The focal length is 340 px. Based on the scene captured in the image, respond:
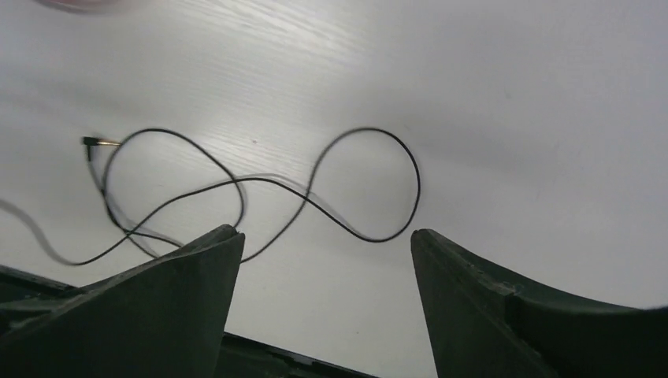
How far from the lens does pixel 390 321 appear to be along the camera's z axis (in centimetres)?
36.1

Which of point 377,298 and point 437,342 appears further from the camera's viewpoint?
point 377,298

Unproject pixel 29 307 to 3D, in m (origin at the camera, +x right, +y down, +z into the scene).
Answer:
(-0.040, 0.016, 0.045)

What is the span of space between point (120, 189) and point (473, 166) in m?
0.330

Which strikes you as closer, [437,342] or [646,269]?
[437,342]

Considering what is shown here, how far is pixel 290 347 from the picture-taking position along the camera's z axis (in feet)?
1.234

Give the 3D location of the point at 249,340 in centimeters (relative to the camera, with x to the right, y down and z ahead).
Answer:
(-9.1, 16.9, 37.4)

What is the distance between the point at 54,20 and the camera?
0.277 metres

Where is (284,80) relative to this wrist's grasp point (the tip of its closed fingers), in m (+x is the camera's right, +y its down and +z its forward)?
(-0.037, -0.108, 0.137)

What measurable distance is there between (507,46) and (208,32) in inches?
9.58

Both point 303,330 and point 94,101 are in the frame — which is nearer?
point 94,101

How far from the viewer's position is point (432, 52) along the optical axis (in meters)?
0.275

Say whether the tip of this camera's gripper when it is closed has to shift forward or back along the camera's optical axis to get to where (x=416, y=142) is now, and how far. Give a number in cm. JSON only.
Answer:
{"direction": "forward", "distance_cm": 15.0}

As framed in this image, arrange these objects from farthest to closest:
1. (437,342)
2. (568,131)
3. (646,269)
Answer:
(646,269)
(568,131)
(437,342)

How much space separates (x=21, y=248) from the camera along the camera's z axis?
0.348 metres

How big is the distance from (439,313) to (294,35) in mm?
241

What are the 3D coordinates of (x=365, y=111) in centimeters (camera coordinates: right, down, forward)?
(2.9, -6.5, 29.2)

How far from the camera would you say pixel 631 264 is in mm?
329

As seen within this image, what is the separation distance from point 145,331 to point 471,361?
0.078 metres

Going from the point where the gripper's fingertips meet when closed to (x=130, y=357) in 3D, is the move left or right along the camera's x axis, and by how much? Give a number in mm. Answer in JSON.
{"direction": "left", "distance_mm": 38}

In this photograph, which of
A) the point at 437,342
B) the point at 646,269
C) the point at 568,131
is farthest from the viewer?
the point at 646,269

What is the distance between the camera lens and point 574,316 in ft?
0.163

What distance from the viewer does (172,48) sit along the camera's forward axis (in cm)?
28.1

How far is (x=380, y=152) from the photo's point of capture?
30.3cm

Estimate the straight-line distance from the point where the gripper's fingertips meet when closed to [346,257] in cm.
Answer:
19.6

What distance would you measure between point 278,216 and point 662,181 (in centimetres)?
35.1

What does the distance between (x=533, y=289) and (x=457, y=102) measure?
0.237m
